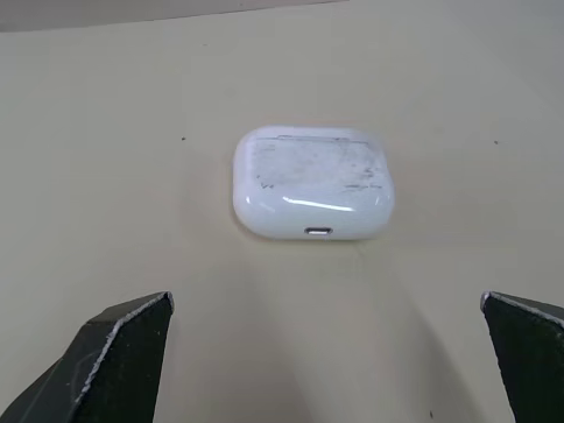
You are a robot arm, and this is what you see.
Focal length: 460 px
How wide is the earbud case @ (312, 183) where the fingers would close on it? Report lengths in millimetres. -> 51 mm
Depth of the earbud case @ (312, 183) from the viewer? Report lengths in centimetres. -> 14.1 cm
